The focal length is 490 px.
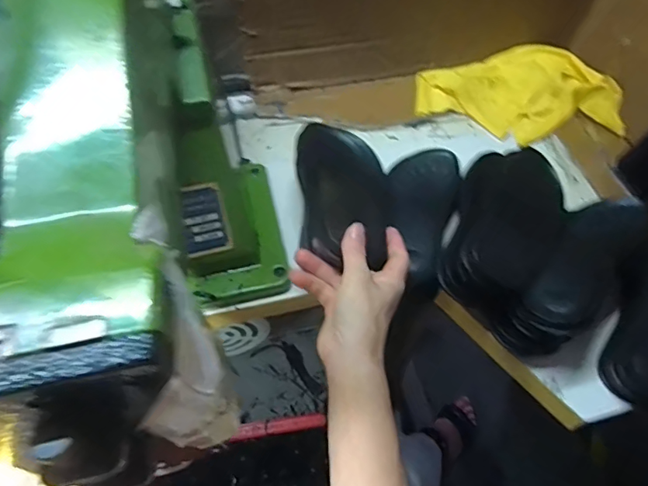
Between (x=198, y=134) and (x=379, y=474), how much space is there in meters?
0.327

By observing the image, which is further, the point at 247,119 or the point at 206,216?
the point at 247,119

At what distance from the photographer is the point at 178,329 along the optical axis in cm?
16.0

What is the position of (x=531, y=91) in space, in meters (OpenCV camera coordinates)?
(0.313, -0.228, 0.723)

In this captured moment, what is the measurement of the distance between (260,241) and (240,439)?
55.8cm

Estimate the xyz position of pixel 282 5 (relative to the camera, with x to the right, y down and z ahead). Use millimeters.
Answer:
(-54, -315, 653)

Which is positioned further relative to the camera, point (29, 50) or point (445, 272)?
point (445, 272)

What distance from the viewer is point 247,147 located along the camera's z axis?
672 millimetres

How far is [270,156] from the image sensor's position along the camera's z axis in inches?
26.35

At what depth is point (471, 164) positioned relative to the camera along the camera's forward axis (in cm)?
61.1

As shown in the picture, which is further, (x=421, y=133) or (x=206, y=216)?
(x=421, y=133)

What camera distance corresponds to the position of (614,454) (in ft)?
3.718

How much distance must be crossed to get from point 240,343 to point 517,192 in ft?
1.392

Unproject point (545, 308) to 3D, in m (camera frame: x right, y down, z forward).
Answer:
(0.213, 0.063, 0.460)

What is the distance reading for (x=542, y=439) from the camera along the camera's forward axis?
127.6 centimetres

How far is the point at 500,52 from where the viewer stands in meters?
0.784

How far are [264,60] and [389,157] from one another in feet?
0.773

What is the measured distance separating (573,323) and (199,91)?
403mm

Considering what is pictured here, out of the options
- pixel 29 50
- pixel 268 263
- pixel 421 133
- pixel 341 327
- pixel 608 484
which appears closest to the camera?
pixel 29 50

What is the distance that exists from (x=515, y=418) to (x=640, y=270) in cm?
94.6

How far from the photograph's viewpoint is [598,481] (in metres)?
1.128

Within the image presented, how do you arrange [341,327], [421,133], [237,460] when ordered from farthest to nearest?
1. [237,460]
2. [421,133]
3. [341,327]

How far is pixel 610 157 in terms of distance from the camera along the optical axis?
684 mm
